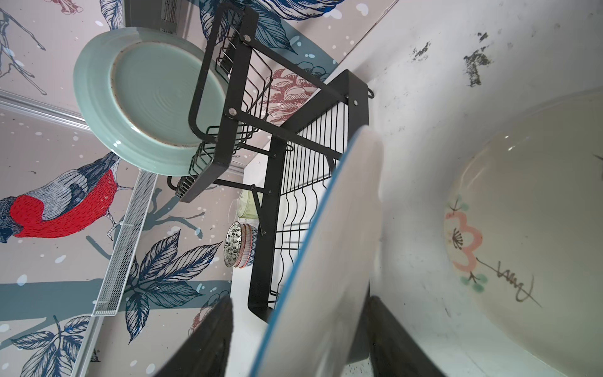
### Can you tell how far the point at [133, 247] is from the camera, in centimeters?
66.4 cm.

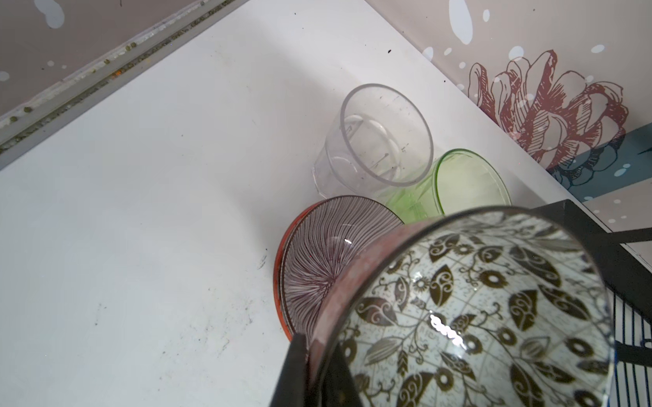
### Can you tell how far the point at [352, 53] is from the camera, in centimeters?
34.5 cm.

